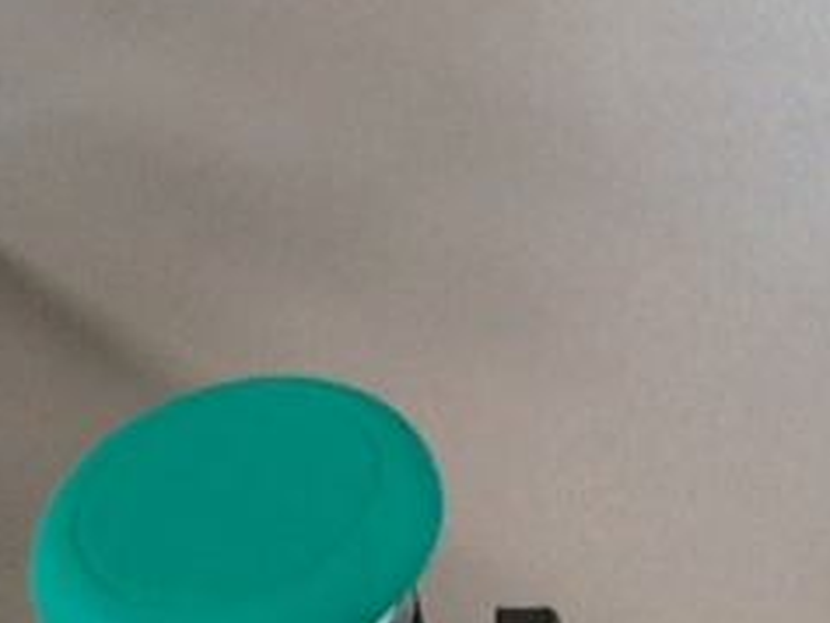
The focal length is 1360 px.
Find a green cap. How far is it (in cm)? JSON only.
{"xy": [243, 530], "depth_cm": 12.4}
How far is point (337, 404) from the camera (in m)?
0.138
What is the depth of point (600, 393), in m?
0.395
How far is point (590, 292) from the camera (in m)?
0.390
